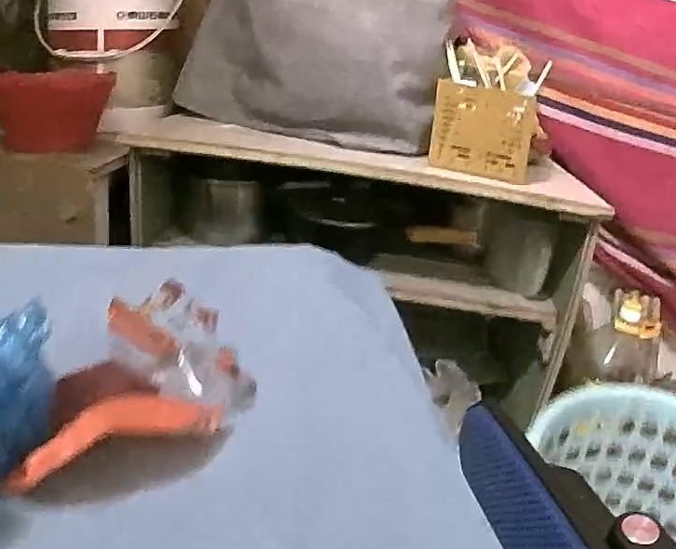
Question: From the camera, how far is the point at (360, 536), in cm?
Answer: about 28.0 cm

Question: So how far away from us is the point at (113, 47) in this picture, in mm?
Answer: about 949 mm

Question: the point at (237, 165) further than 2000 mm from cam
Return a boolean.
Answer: false

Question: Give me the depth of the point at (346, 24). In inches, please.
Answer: about 33.0 in

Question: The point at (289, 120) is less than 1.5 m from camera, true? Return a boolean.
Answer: true

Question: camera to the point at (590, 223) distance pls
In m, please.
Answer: about 0.814 m

